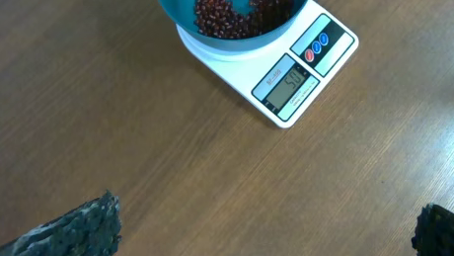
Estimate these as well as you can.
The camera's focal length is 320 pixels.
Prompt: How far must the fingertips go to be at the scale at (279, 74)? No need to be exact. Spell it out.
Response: Thirty centimetres.

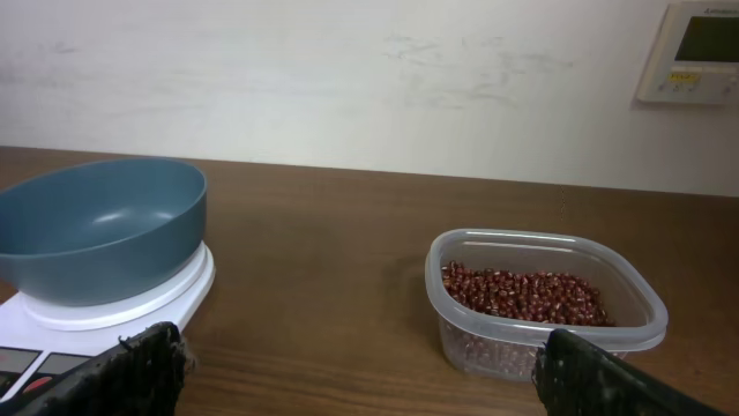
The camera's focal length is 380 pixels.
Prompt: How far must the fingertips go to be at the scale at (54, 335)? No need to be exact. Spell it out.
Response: Thirty-one centimetres.

